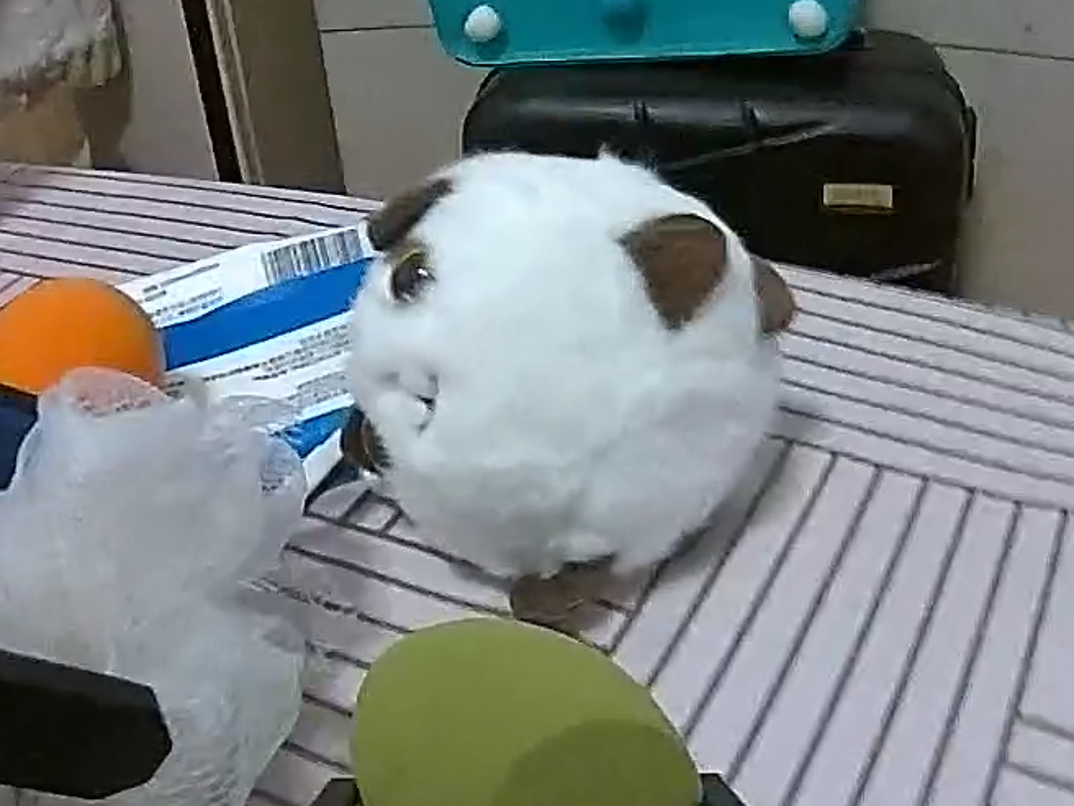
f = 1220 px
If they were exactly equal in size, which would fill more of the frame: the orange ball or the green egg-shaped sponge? the green egg-shaped sponge
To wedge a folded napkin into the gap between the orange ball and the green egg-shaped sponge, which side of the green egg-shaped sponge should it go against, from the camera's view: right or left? left
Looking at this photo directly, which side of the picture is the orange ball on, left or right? left
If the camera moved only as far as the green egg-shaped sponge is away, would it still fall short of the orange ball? yes
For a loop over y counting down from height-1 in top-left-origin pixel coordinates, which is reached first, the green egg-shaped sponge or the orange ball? the green egg-shaped sponge
